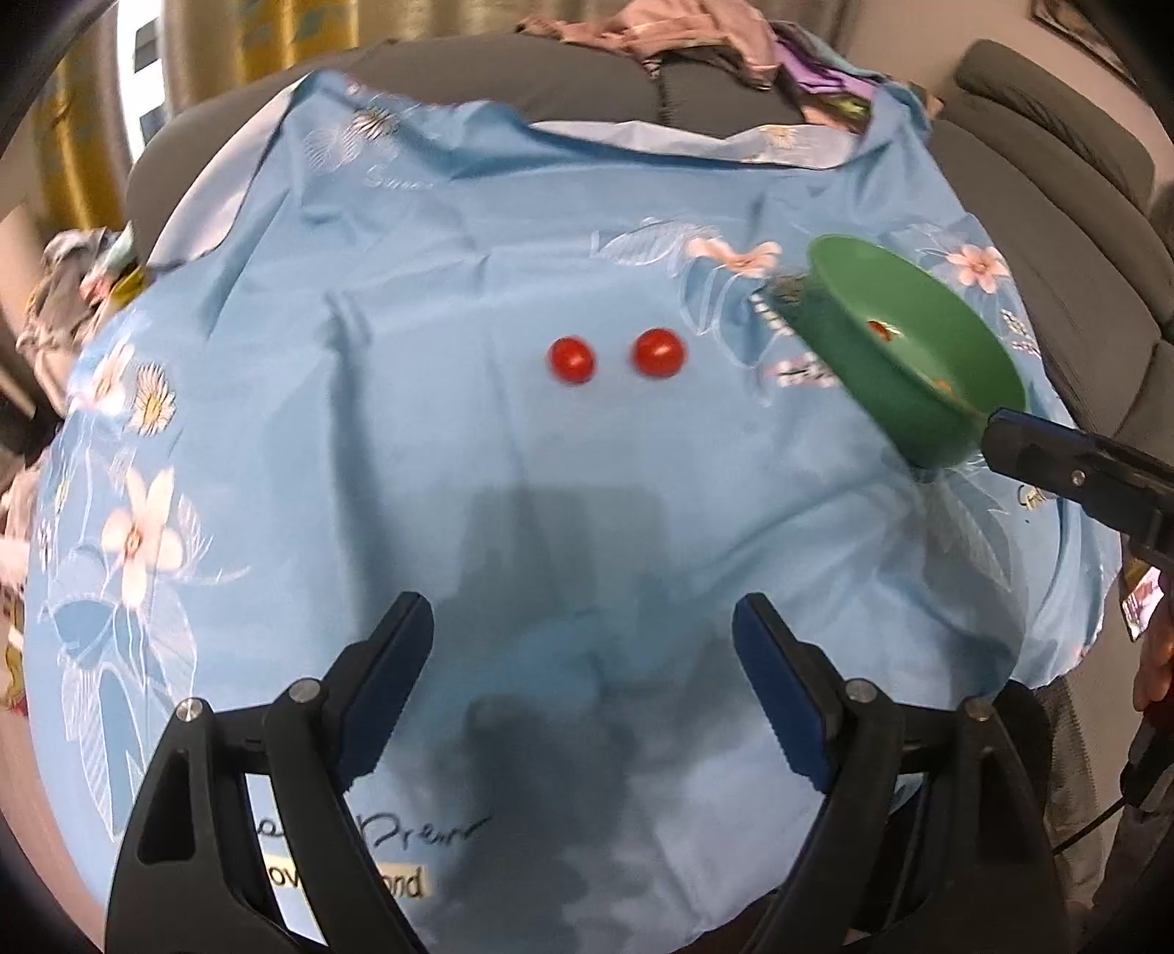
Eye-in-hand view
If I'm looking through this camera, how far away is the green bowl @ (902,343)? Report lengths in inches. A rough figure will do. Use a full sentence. The green bowl @ (902,343) sits 13 inches from the camera.
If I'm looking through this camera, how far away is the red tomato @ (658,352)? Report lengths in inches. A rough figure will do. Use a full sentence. The red tomato @ (658,352) sits 10 inches from the camera.
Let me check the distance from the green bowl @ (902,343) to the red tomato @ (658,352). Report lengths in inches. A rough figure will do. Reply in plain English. Straight-line distance, the green bowl @ (902,343) to the red tomato @ (658,352): 10 inches.
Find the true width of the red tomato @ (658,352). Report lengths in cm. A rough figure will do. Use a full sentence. Width-wise, the red tomato @ (658,352) comes in at 3 centimeters.
